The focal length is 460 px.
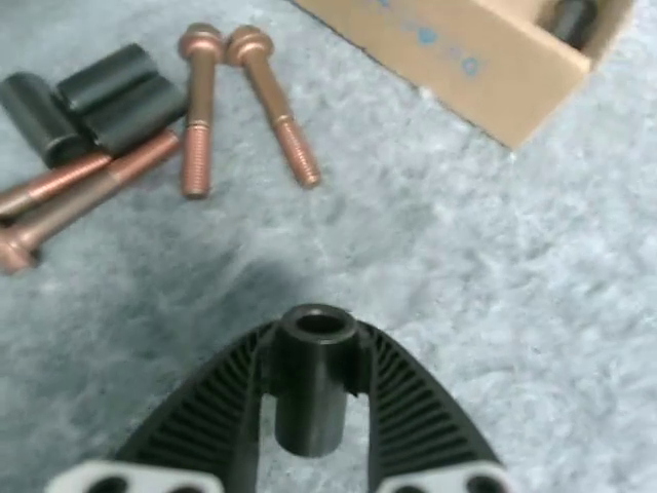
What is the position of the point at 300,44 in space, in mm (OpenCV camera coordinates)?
(-19, -93, 213)

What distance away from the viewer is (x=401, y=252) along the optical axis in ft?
0.588

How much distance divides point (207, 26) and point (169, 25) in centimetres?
2.5

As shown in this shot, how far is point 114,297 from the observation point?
0.155m

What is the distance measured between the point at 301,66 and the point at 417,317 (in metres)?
0.123

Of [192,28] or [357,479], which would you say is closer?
[357,479]

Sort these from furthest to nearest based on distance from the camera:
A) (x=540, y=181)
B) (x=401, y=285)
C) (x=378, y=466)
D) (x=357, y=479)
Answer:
(x=540, y=181) > (x=401, y=285) > (x=357, y=479) > (x=378, y=466)

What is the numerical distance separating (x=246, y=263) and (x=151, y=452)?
0.094 m

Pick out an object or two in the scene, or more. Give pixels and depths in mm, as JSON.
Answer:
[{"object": "black sleeve", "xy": [308, 411], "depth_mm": 113}]

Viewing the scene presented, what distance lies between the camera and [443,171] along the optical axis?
0.199m

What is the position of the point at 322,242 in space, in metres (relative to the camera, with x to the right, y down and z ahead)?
(-0.007, -0.002, 0.175)

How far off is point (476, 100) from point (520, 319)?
0.094 m

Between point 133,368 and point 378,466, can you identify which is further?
point 133,368

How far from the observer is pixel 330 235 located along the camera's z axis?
0.177 m

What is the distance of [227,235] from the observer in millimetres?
170

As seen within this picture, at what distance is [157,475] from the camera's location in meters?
0.070

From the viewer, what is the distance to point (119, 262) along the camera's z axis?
16.0 centimetres

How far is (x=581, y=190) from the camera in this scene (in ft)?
0.681
